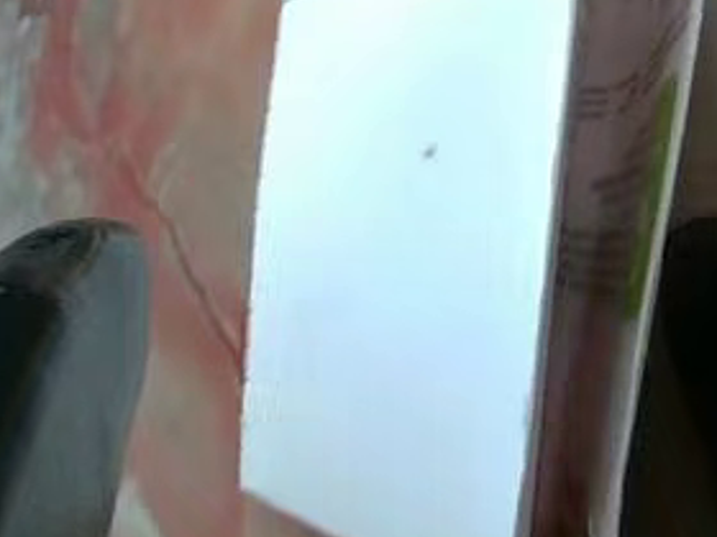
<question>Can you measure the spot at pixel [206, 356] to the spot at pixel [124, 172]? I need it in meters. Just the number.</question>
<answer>0.071</answer>
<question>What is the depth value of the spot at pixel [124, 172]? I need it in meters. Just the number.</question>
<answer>0.252</answer>
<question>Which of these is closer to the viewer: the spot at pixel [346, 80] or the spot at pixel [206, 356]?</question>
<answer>spot at pixel [346, 80]</answer>
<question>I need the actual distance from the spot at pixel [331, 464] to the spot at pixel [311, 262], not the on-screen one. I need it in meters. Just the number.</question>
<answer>0.030</answer>
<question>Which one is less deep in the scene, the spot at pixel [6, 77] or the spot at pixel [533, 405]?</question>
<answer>spot at pixel [533, 405]</answer>
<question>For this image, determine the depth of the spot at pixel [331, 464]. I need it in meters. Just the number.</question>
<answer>0.148</answer>
